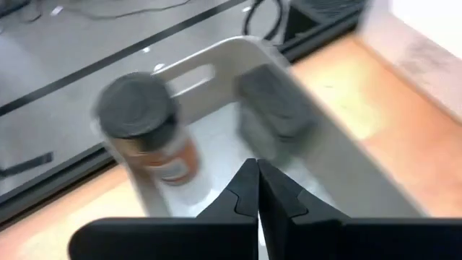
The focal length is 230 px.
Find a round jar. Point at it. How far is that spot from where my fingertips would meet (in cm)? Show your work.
Where the fingertips would meet: at (254, 173), depth ≈ 11.0 cm
Round jar: at (145, 132), depth ≈ 12.2 cm
Ahead = object depth − fingertip depth = 12.2 − 11.0 = 1.2 cm
Right of the fingertips ≈ -5.6 cm
Down from the fingertips ≈ -1.9 cm
Total distance = √(ahead² + right² + down²) = √(1.2² + (-5.6)² + (-1.9)²) = 6.0 cm
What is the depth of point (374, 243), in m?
0.03
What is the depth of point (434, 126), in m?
0.23
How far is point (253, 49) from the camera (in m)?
0.18
